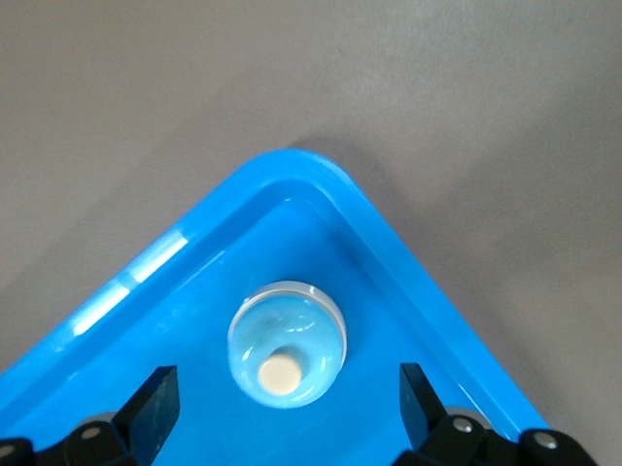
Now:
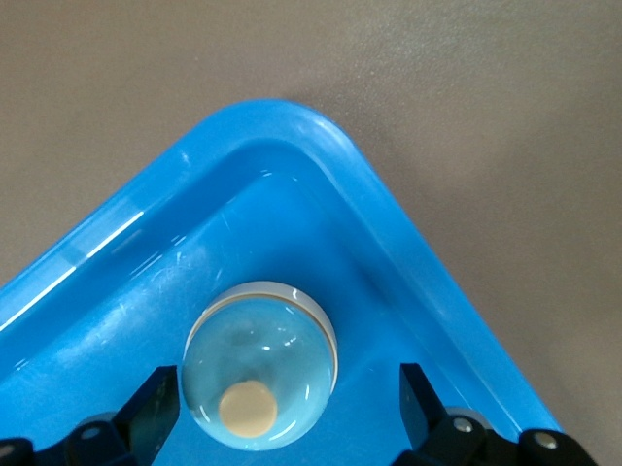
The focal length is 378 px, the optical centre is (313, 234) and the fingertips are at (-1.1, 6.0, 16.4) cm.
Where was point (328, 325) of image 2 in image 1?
[338, 312]
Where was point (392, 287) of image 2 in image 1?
[387, 285]
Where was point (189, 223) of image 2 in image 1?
[227, 241]
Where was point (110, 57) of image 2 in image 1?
[166, 114]
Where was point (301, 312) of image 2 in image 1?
[316, 303]
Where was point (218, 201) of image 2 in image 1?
[249, 222]
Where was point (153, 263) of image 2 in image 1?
[200, 272]
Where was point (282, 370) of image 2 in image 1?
[303, 346]
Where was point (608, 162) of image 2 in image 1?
[556, 181]
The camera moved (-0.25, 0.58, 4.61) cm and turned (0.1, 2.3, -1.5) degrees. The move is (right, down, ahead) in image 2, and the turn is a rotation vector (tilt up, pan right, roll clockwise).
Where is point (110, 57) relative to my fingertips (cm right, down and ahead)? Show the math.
Match in image 1: (166, 114)
Lens distortion: small
Corrected for the turn = (166, 114) rotated by (-0.1, -2.3, 1.5) degrees = (152, 109)
Parallax in y = 109 - 57 = 52 px
Pixels from centre = 109 - 234 = -125 px
Depth = (focal length · move down - pixels from centre · move ahead) / parallax = (378 · 0.58 - (-125) · 4.61) / 52 = (219.24 - (-576.25)) / 52 = 795.49 / 52 = 15.3 cm
Right of the camera ≈ -8.3 cm
Down from the camera ≈ -7.3 cm
From the fingertips = (right, down, depth) - fingertips = (-8.3, -7.3, 15.3) - (-1.1, 6.0, 16.4) = (-7.2, -13.3, -1.1) cm
Is that point where the fingertips would close? no
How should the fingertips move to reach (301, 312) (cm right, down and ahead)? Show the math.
Match in image 1: (316, 303)
Lens distortion: small
Corrected for the turn = (316, 303) rotated by (-0.1, -2.3, 1.5) degrees = (299, 304)
Parallax in y = 304 - 312 = -8 px, too small to triangulate
Depth ≈ 14.6 cm
Right of the camera = (x - centre x) · depth / focal length = (301 - 313) · 14.6 / 378 = -0.5 cm
Down from the camera = (y - centre y) · depth / focal length = (312 - 234) · 14.6 / 378 = 3.0 cm
From the fingertips = (right, down, depth) - fingertips = (-0.5, 3.0, 14.6) - (-1.1, 6.0, 16.4) = (0.6, -3.0, -1.8) cm
Is that point where the fingertips would close? no
